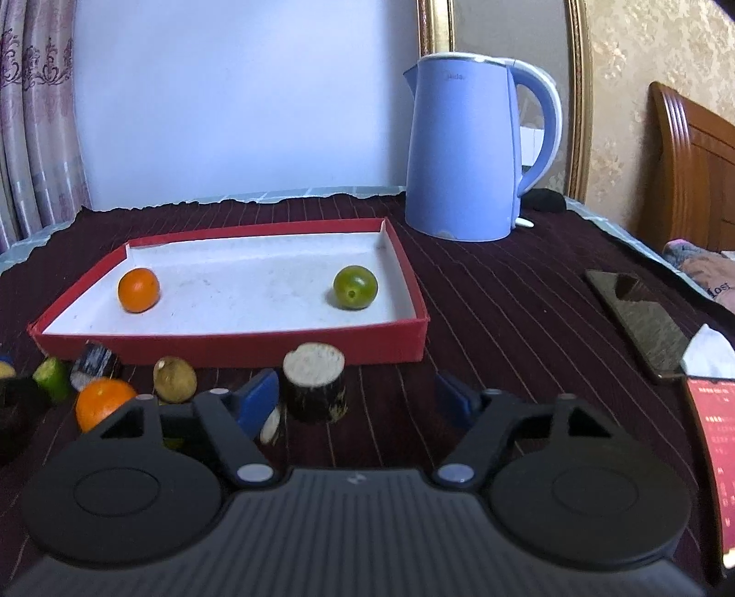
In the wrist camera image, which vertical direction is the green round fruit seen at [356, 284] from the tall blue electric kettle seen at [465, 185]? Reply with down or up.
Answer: Down
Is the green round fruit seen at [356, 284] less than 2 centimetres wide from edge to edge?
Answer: No
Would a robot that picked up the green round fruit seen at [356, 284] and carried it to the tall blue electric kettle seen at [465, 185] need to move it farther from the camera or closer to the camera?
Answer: Farther
